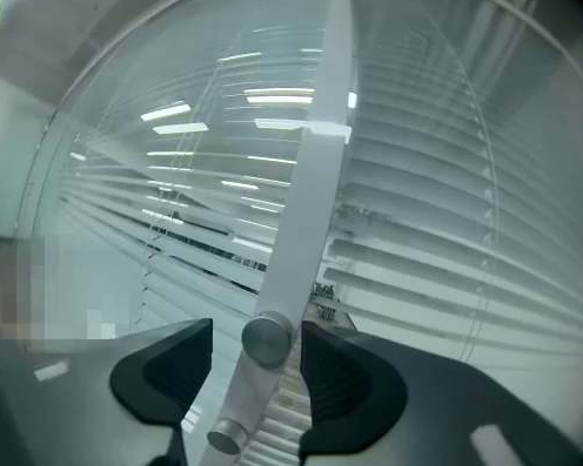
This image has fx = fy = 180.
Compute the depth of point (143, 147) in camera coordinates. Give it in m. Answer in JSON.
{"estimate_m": 0.199}
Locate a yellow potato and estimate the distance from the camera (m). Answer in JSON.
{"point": null, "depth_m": null}
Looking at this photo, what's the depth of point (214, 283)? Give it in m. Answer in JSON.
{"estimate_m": 0.147}
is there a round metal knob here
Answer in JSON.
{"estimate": true}
